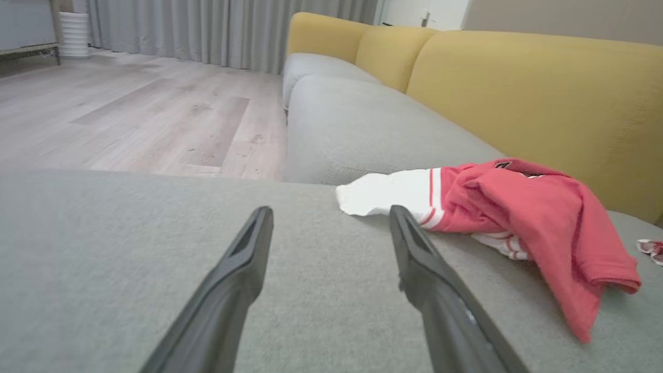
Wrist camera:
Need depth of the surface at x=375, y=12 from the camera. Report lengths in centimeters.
approx. 326 centimeters
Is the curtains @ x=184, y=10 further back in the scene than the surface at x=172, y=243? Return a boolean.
true
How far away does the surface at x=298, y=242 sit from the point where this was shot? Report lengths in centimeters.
approx. 27 centimeters
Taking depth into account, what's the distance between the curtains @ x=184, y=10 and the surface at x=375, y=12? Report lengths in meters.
approx. 2.01 meters
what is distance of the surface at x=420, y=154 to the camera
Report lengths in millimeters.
approx. 648 millimeters
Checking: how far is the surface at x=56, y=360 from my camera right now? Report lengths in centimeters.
approx. 15 centimeters
